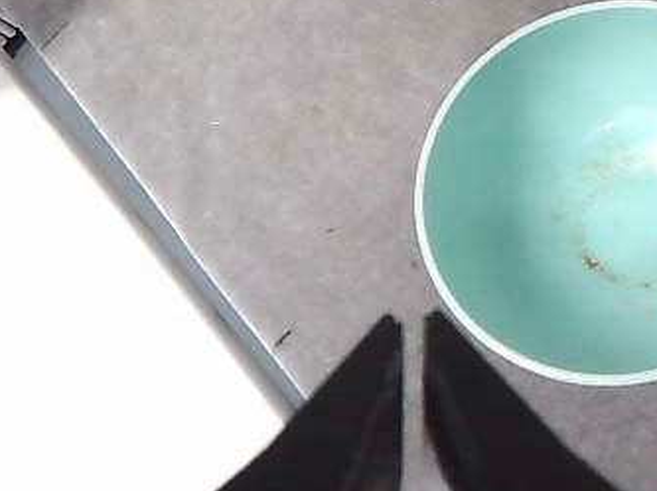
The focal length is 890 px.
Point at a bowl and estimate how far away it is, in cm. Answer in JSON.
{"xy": [622, 176], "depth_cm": 31.6}
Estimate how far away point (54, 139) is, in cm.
43.6
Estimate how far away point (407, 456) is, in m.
0.31
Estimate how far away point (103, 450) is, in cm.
35.7
